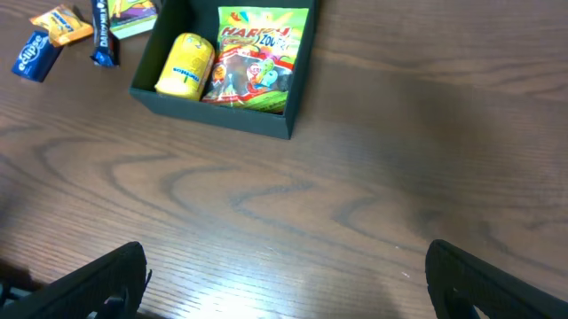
Estimate the true distance between the surface at (138, 146) and the surface at (170, 289). I need it in mm. Roughly is fine. Reply in plain English.
That's roughly 199 mm.

Estimate the distance between the camera and the surface at (247, 54). I need it in mm. Roughly is fine. Reply in plain English.
The camera is 397 mm from the surface at (247, 54).

Find the depth of the surface at (253, 157). I need it in mm. Roughly is fine. Reply in plain English.
392 mm.

Estimate the distance between the camera and the surface at (366, 84). I need it in mm. Roughly is fine. Reply in plain English.
Its depth is about 407 mm.

